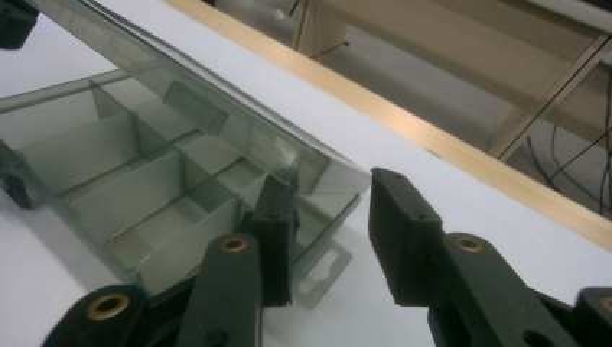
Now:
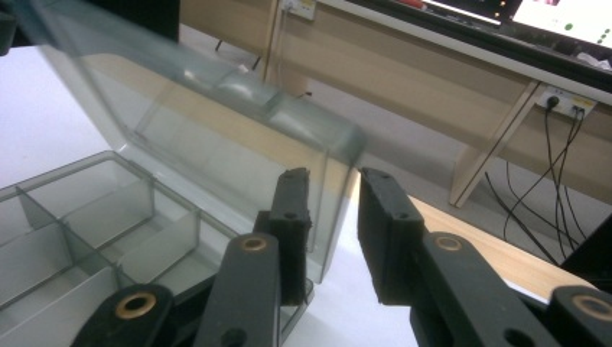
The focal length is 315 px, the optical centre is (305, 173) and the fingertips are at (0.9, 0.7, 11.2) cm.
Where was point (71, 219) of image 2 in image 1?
[139, 111]
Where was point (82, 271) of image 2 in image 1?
[147, 163]
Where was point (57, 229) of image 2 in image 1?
[126, 119]
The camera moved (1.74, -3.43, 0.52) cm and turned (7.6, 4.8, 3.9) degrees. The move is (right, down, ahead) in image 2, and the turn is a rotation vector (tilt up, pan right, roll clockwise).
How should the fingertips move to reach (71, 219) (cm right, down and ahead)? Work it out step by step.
Same point in image 1: (139, 111)
Lens distortion: small
Corrected for the turn = (139, 111) rotated by (-7.6, -4.8, -3.9) degrees = (104, 164)
Disparity in y = 164 - 219 = -55 px
Pixels from centre = 164 - 173 = -9 px
Depth = (focal length * move down - pixels from centre * move ahead) / disparity = (315 * (-3.43) - (-9) * 0.52) / (-55) = (-1080.45 - (-4.68)) / (-55) = -1075.77 / (-55) = 19.6 cm
Right of the camera = (x - centre x) * depth / focal length = (71 - 305) * 19.6 / 315 = -14.6 cm
Down from the camera = (y - centre y) * depth / focal length = (219 - 173) * 19.6 / 315 = 2.9 cm
Offset = (right, down, depth) - fingertips = (-14.6, 2.9, 19.6) - (0.9, 0.7, 11.2) = (-15.5, 2.2, 8.4) cm
Between the fingers? no
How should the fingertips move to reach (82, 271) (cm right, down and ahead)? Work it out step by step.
Same point in image 1: (147, 163)
Lens distortion: small
Corrected for the turn = (147, 163) rotated by (-7.6, -4.8, -3.9) degrees = (112, 218)
Disparity in y = 218 - 271 = -53 px
Pixels from centre = 218 - 173 = 45 px
Depth = (focal length * move down - pixels from centre * move ahead) / disparity = (315 * (-3.43) - 45 * 0.52) / (-53) = (-1080.45 - 23.4) / (-53) = -1103.85 / (-53) = 20.8 cm
Right of the camera: about -14.9 cm
Down from the camera: about 6.5 cm
Offset = (right, down, depth) - fingertips = (-14.9, 6.5, 20.8) - (0.9, 0.7, 11.2) = (-15.8, 5.8, 9.6) cm
Between the fingers? no
